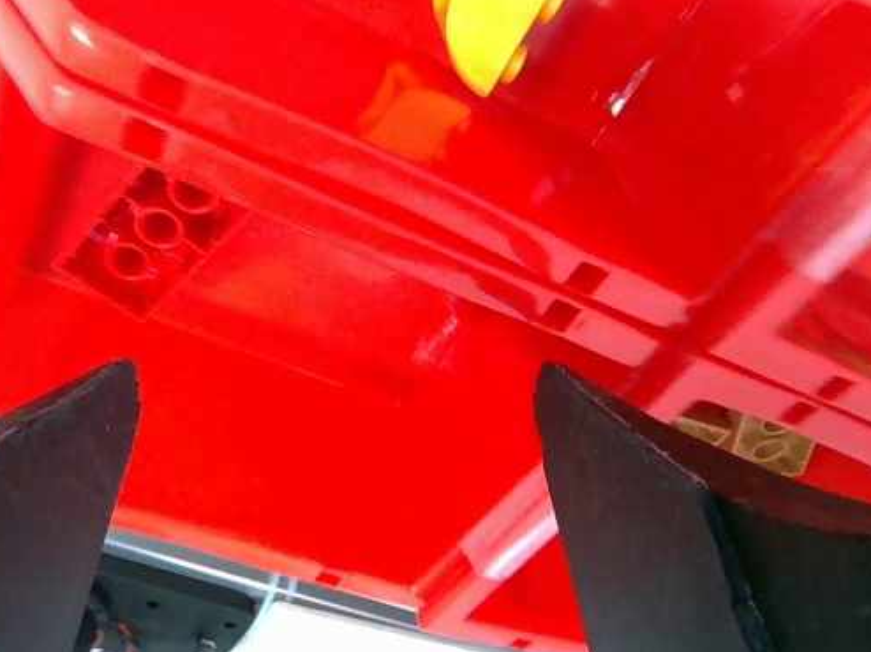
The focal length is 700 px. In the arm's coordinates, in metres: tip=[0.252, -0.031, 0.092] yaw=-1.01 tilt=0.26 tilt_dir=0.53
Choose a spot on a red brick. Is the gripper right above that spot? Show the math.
Red brick: at (141, 233)
Where the gripper would land: (341, 204)
Offset right in the image ≈ -0.056 m
Offset up in the image ≈ 0.003 m
Image right, in the arm's axes = (cos(yaw), sin(yaw)) = (cos(-1.01), sin(-1.01)) = (0.532, -0.847)
Image up, in the arm's axes = (-sin(yaw), cos(yaw)) = (0.847, 0.532)
Move = offset right × image right + offset up × image up = -0.056 × (0.532, -0.847) + 0.003 × (0.847, 0.532) = (-0.027, 0.049) m
Goal = tip + move = (0.252, -0.031) + (-0.027, 0.049) = (0.225, 0.018) m
Length of the move = √((-0.027)² + 0.049²) = 0.056 m
Lined up (within 0.02 m)? 0.056 ≥ 0.02, so no
